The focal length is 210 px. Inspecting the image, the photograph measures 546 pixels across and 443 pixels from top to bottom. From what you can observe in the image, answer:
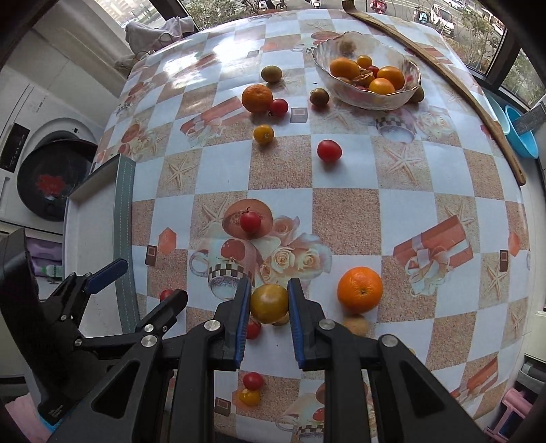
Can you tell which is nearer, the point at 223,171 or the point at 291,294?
the point at 291,294

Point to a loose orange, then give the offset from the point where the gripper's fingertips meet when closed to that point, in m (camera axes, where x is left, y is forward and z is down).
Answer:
[360,290], offset (-0.069, 0.015, 0.007)

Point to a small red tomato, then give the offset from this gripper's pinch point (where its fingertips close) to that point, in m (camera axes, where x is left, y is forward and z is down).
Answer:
(278, 107), offset (-0.011, 0.077, -0.177)

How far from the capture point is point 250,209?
21.0 cm

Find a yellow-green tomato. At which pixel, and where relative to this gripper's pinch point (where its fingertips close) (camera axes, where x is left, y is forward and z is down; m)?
[269,303], offset (0.000, -0.023, 0.001)

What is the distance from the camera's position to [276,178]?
0.685 feet

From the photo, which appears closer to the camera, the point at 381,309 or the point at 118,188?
the point at 381,309

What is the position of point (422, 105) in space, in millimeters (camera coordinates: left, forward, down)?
(-200, 177, -165)

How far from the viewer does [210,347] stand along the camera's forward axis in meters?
0.068

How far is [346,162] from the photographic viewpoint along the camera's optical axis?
0.634 ft

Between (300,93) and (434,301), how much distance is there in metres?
0.282

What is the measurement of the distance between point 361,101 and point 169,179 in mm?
247

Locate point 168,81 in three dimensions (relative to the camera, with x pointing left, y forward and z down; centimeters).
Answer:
(19.8, 30.0, -30.0)

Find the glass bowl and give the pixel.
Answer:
[367, 99]

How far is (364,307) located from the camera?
0.143m

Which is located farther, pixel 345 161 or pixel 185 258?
pixel 185 258

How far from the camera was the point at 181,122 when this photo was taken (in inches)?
10.29

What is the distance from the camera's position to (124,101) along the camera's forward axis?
1.121ft

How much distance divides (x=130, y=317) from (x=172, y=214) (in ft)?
0.479

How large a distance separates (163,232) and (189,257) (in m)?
0.052

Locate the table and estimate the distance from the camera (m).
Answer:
(375, 177), 0.183 m

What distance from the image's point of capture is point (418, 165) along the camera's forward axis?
172mm
